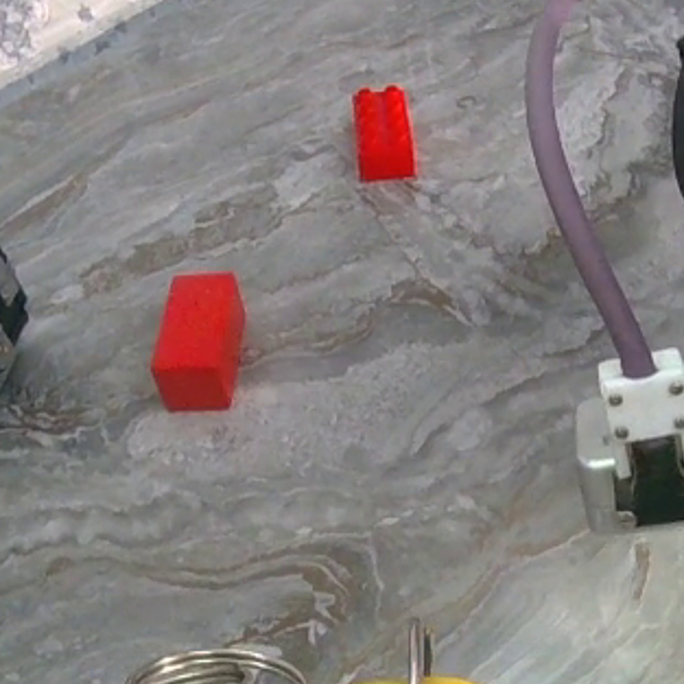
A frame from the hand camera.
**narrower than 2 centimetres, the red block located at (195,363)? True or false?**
false

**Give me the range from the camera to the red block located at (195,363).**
approx. 36 centimetres

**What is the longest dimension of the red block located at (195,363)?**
approx. 6 centimetres

